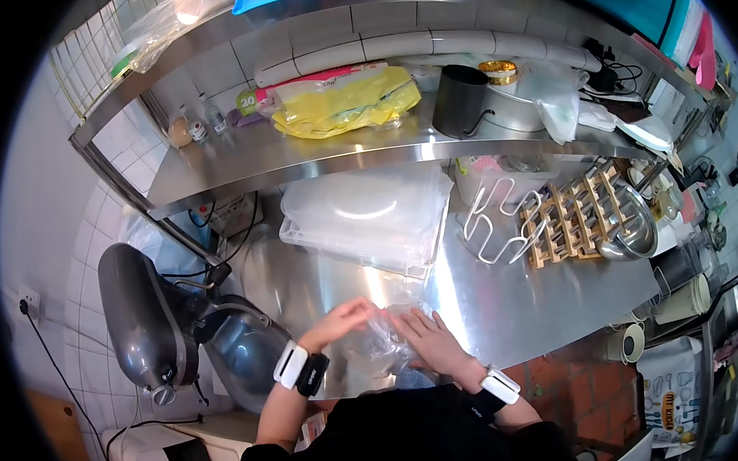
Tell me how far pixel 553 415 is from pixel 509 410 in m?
1.223

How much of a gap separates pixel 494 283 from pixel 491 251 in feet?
0.278

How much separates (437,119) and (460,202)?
36.7 centimetres

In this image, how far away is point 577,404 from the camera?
2.743 feet

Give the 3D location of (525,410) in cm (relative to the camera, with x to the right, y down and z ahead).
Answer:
(24.3, 28.6, 27.9)

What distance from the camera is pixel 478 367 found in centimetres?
34.7

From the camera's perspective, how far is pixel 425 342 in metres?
0.397

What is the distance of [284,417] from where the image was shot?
0.953 ft

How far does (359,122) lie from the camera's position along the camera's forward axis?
0.384 meters

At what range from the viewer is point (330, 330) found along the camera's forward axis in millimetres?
382

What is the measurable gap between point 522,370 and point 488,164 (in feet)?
3.609

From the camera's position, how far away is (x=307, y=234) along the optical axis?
0.590 m

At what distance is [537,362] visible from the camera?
1.027m

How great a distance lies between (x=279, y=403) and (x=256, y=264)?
2.476 feet

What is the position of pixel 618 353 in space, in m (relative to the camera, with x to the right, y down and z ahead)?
(1.074, 0.523, 0.620)

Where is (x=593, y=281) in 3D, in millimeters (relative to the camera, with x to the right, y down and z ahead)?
(743, 159, 608)

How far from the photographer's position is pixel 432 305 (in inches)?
52.16
